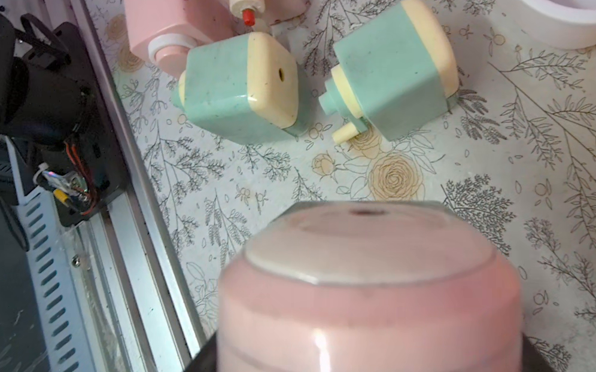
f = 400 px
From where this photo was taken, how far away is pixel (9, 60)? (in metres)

0.334 m

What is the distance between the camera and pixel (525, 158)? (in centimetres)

25.7 cm

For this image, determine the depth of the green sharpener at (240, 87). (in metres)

0.264 m

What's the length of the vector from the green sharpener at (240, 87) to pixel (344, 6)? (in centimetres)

13.2 cm

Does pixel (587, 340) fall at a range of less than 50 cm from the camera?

Yes

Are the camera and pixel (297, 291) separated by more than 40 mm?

Yes

